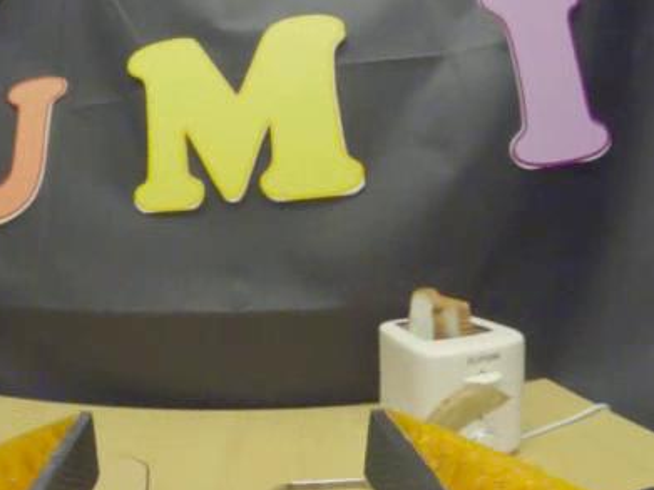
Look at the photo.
Prompt: How far does the spot at (571, 166) lie from the point of view of this shot?
Response: ~73.1 cm.

Prompt: For this image, determine the depth of the toaster at (452, 372).
Response: ~53.4 cm.

Prompt: Answer this for the image: the spot at (459, 338) closer to the camera than the spot at (318, 417)?
Response: Yes.

Prompt: Tell me how far into the scene the spot at (67, 360) sits, measured from the camera.
Response: ~83.3 cm.

Prompt: Find the distance between the spot at (29, 417) and the camera.
Response: ~72.4 cm.

Prompt: Which is the far one, the spot at (452, 305) or the spot at (405, 184)?
Response: The spot at (405, 184).

